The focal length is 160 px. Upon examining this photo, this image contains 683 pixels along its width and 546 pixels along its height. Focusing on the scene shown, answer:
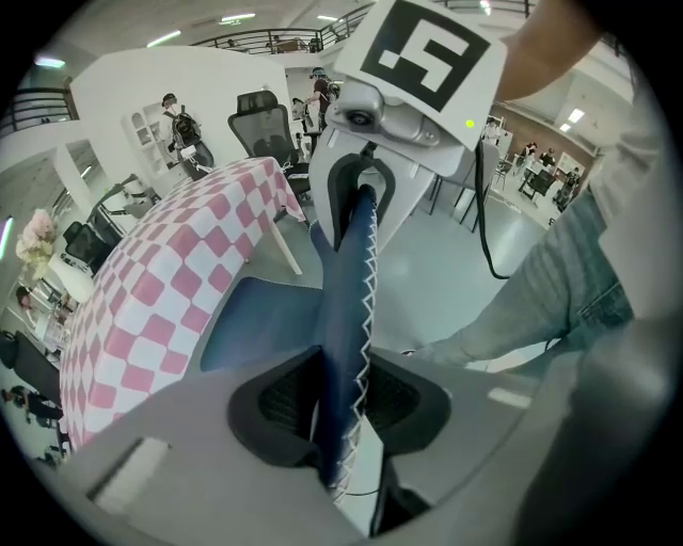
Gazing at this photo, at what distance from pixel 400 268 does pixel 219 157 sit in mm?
3496

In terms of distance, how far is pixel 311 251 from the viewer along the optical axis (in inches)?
49.98

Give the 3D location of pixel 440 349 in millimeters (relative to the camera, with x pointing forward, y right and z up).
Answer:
(603, 465, -358)

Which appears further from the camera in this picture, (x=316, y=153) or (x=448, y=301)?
(x=448, y=301)

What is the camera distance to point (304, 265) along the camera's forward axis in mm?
1192

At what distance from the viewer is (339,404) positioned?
0.070 meters

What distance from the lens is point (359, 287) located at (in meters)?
0.106

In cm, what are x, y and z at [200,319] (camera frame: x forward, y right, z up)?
(37.2, -39.4, -14.5)

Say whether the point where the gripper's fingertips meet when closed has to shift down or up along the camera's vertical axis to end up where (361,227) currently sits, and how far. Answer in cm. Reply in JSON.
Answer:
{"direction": "up", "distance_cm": 8.9}

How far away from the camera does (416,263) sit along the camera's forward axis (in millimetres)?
1121

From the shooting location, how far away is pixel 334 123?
0.096m

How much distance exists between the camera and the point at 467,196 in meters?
1.512

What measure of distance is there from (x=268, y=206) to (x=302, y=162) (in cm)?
106.2

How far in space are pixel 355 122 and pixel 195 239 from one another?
447 millimetres

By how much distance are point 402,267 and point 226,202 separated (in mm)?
1089

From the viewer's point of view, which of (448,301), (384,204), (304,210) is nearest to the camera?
(384,204)

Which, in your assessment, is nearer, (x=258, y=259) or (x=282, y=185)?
(x=282, y=185)

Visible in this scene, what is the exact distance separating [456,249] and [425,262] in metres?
0.387

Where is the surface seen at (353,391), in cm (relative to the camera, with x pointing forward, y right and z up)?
(7.1, 0.9, -6.3)

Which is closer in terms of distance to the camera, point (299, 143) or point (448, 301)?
point (448, 301)

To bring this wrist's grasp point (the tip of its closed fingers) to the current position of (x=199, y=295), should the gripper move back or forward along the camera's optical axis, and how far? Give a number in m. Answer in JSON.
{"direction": "forward", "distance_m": 0.253}

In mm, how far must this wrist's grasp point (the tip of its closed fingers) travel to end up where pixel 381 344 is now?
829

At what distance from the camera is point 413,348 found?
2.594 ft

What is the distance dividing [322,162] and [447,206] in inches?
79.44

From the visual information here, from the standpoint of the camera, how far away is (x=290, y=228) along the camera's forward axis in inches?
56.99

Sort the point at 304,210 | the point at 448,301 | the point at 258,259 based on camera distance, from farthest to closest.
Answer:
the point at 304,210
the point at 258,259
the point at 448,301

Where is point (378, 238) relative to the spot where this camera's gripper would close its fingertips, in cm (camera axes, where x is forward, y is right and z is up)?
(2.8, 2.9, 8.1)
